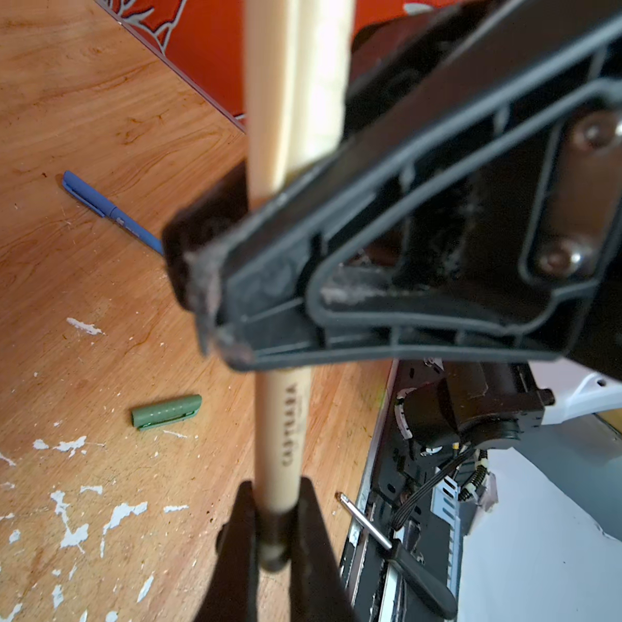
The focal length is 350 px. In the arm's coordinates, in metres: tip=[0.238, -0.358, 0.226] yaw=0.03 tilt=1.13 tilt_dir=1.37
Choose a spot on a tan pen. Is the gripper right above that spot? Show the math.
Tan pen: at (282, 430)
Going straight down, the gripper lands at: (137, 540)
Error right in the image ≈ -0.015 m, ignoring height (the point only appears right of the landing spot because of the viewpoint)
Error up in the image ≈ 0.005 m
Image right, in the arm's axes = (cos(yaw), sin(yaw)) = (cos(0.03), sin(0.03)) = (1.000, 0.030)
Image up, in the arm's axes = (-sin(yaw), cos(yaw)) = (-0.030, 1.000)
Move = error right * image right + error up * image up = -0.015 * (1.000, 0.030) + 0.005 * (-0.030, 1.000) = (-0.015, 0.005) m
New position = tip + move = (0.238, -0.358) + (-0.015, 0.005) = (0.223, -0.353) m
Distance to move = sqrt((-0.015)^2 + 0.005^2) = 0.016 m
Lined up (within 0.02 m)? 0.016 < 0.02, so yes
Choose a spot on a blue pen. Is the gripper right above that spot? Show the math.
Blue pen: at (108, 209)
Going straight down, the gripper lands at: (137, 540)
Error right in the image ≈ -0.084 m
Error up in the image ≈ 0.263 m
Image right, in the arm's axes = (cos(yaw), sin(yaw)) = (cos(0.03), sin(0.03)) = (1.000, 0.030)
Image up, in the arm's axes = (-sin(yaw), cos(yaw)) = (-0.030, 1.000)
Move = error right * image right + error up * image up = -0.084 * (1.000, 0.030) + 0.263 * (-0.030, 1.000) = (-0.092, 0.260) m
New position = tip + move = (0.238, -0.358) + (-0.092, 0.260) = (0.146, -0.098) m
Distance to move = sqrt((-0.092)^2 + 0.260^2) = 0.276 m
Lined up (within 0.02 m)? 0.276 >= 0.02, so no
